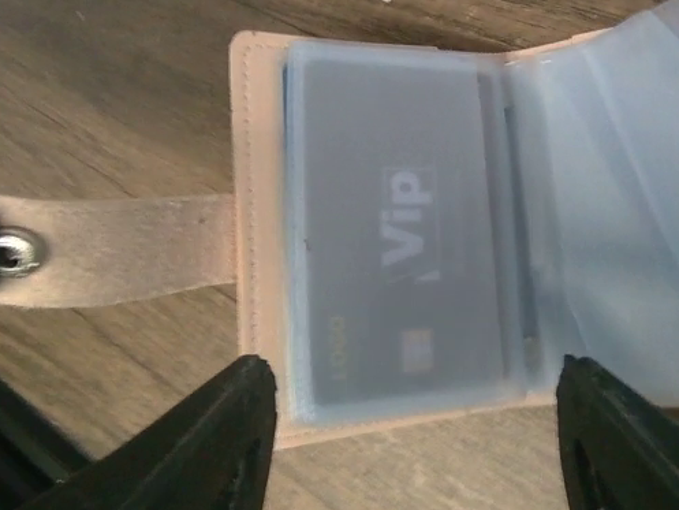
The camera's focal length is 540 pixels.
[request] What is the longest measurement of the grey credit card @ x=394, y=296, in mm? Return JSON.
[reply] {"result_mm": 91}
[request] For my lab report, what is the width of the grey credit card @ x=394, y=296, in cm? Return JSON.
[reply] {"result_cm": 5.3}
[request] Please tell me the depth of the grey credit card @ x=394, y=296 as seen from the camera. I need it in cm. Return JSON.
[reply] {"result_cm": 13.4}
